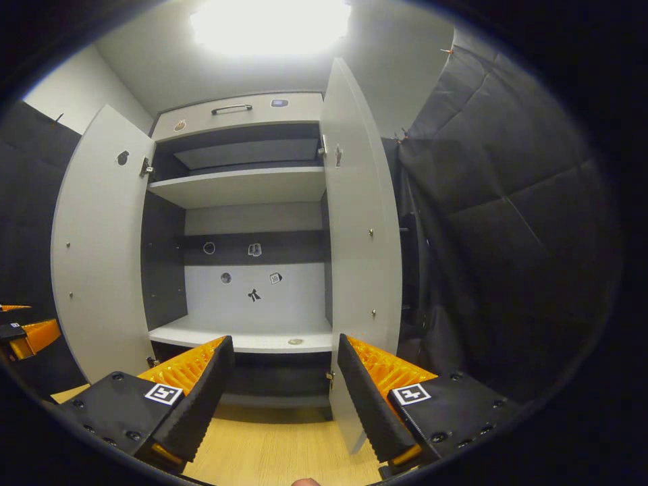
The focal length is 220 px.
Prompt: How far away does the spot at pixel (419, 145) sit from the point where this was shot? (Unit: inches)
Response: about 35.7 inches

Prompt: Any idea how far the spot at pixel (130, 268) is from the spot at pixel (443, 353)? (Unit: inches)
Response: about 52.3 inches

Prompt: Quick one: depth of the spot at pixel (130, 268)? (Unit: inches)
Response: about 13.3 inches

Prompt: Depth of the spot at pixel (123, 318) from the viewer? (Unit: inches)
Response: about 11.1 inches

